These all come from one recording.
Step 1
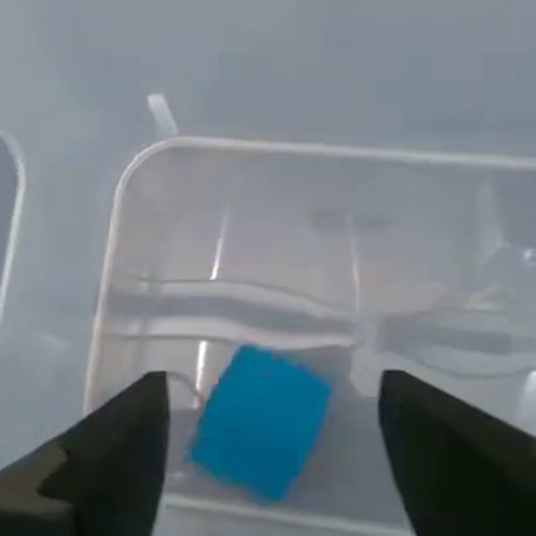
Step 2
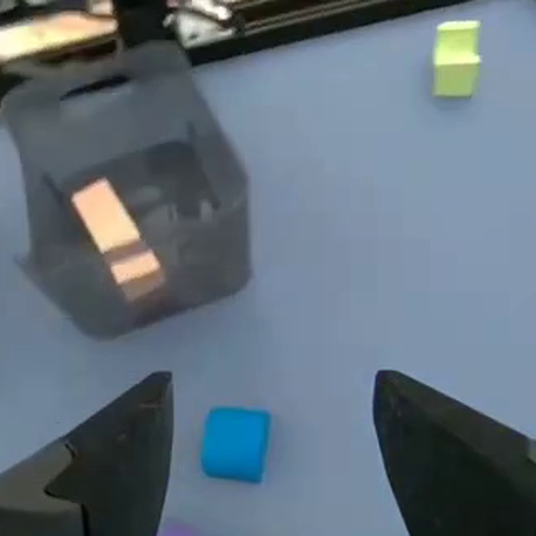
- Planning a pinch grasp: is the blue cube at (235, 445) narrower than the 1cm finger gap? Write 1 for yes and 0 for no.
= 0
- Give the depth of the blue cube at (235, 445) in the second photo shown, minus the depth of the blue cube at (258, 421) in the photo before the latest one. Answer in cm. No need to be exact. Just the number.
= 12
